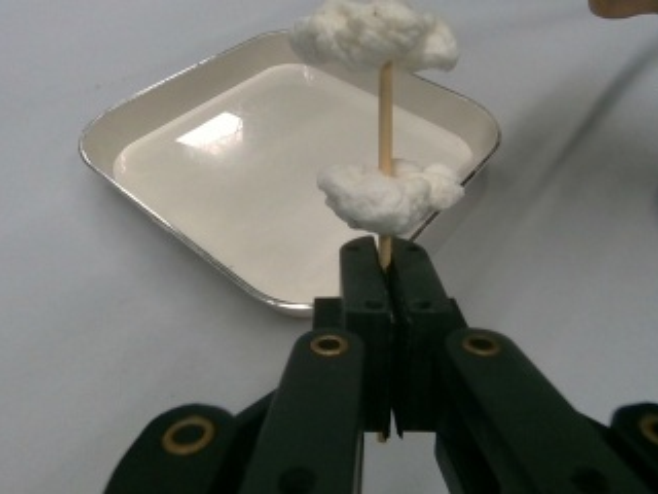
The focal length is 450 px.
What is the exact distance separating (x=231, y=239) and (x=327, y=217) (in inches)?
1.63

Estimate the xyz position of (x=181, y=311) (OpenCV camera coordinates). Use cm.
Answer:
(-5.3, 2.3, 16.2)

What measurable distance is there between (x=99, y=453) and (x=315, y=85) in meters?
0.21

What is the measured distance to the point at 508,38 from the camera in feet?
1.00

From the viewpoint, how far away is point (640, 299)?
173 millimetres

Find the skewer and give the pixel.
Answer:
(387,114)

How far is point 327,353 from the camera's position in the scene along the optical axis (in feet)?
0.23

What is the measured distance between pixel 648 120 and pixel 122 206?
28.2cm

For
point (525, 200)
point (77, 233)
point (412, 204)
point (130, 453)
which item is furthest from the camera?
point (525, 200)

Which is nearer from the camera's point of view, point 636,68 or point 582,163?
point 582,163

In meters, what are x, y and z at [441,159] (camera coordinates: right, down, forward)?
(0.055, -0.043, 0.218)

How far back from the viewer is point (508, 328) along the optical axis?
6.42 inches

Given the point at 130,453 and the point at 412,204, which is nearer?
the point at 130,453

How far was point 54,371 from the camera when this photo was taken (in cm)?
14.7

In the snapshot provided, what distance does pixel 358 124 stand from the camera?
233 millimetres

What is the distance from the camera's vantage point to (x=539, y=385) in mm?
60

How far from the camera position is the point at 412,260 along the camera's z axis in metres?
0.10

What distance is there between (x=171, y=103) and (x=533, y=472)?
227 mm
